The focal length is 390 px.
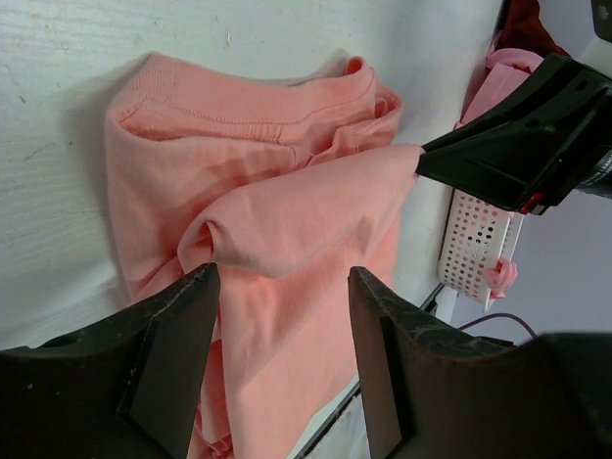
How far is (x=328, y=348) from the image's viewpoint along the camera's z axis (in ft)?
0.808

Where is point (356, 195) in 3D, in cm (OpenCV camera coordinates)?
(2.7, -1.9, 21.0)

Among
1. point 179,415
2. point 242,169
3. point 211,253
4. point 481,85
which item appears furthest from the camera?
point 481,85

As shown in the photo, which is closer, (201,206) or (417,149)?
(201,206)

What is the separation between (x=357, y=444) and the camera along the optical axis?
0.528 m

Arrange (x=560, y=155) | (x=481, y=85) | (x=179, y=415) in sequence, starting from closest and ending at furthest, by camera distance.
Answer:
(x=179, y=415) → (x=560, y=155) → (x=481, y=85)

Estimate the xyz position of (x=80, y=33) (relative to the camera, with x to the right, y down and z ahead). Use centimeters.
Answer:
(-7.3, -6.4, 12.2)

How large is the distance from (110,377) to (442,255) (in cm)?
60.5

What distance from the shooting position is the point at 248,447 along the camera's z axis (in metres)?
0.195

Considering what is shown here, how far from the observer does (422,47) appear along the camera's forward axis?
0.355 metres

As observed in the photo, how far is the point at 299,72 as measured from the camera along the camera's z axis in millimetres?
218

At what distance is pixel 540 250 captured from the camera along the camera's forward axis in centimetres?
74.5

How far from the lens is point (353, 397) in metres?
0.451

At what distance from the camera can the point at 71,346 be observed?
0.069 m

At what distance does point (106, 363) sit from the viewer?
0.209 ft

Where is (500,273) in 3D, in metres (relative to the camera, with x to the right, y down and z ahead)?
(0.267, 0.060, 0.530)

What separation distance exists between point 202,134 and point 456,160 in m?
0.194

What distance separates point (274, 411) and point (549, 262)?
2.366 feet

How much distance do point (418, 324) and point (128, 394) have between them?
6.2cm

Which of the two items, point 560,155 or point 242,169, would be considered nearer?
point 242,169

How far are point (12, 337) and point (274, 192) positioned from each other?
112 millimetres

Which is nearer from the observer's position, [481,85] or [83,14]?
[83,14]

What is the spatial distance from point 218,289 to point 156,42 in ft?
0.321
